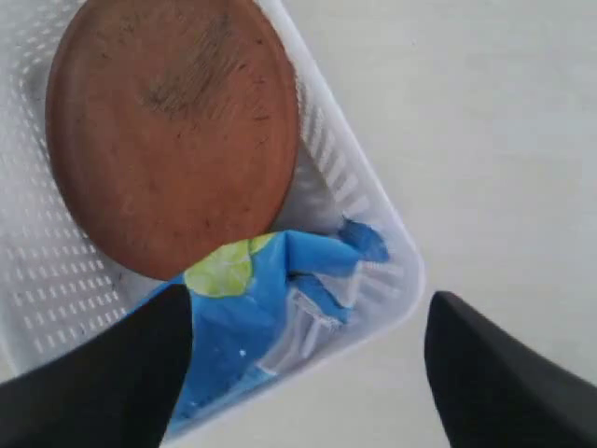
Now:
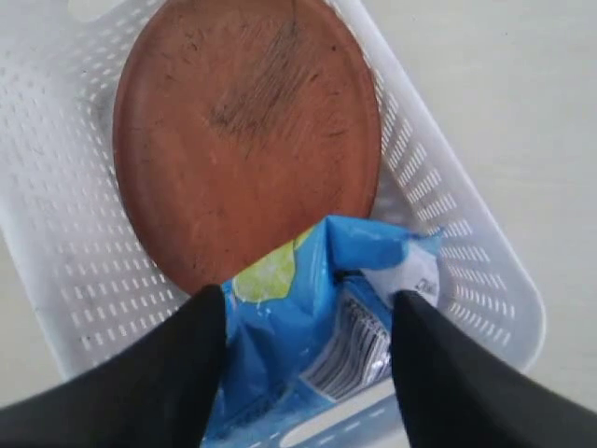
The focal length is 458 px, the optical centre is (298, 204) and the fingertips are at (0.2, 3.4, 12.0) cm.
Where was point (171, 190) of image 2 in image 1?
[103, 164]
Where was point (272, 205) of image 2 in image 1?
[202, 182]
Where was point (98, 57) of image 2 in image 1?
[33, 31]
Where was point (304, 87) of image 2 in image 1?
[233, 74]
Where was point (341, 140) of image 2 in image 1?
[265, 124]
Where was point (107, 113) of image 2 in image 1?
[40, 87]
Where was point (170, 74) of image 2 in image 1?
[105, 53]
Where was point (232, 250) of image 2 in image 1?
[162, 223]
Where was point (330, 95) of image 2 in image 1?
[256, 83]
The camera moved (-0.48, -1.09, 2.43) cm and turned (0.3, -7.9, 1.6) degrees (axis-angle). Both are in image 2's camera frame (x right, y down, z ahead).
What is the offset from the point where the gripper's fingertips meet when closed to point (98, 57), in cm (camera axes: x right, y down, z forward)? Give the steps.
Same point in image 1: (33, 31)
Lens distortion: small, but the parallax is too slight for a reliable depth
Depth by eye ≈ 22.4 cm
Right of the camera = (x - centre x) · depth / focal length = (98 - 298) · 22.4 / 458 = -9.8 cm
Down from the camera = (y - centre y) · depth / focal length = (57 - 204) · 22.4 / 458 = -7.2 cm
Offset = (right, down, depth) - fingertips = (-9.8, -7.2, 22.4) - (0.2, 3.4, 12.0) = (-10.0, -10.6, 10.4) cm
Between the fingers? no
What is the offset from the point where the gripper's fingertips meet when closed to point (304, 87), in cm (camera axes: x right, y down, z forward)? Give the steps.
Same point in image 1: (233, 74)
Lens distortion: small
Without the rotation = (233, 74) rotated by (-0.3, 7.9, -1.6) degrees = (293, 79)
Disparity in x = 293 - 304 = -11 px
Pixels from centre = 293 - 298 = -5 px
Depth = (focal length · move right - pixels from centre · move ahead) / disparity = (458 · (-0.48) - (-5) · 2.43) / (-11) = (-219.84 - (-12.15)) / (-11) = -207.69 / (-11) = 18.9 cm
Right of the camera = (x - centre x) · depth / focal length = (304 - 298) · 18.9 / 458 = 0.2 cm
Down from the camera = (y - centre y) · depth / focal length = (87 - 204) · 18.9 / 458 = -4.8 cm
Offset = (right, down, depth) - fingertips = (0.2, -4.8, 18.9) - (0.2, 3.4, 12.0) = (0.0, -8.2, 6.9) cm
Between the fingers? no
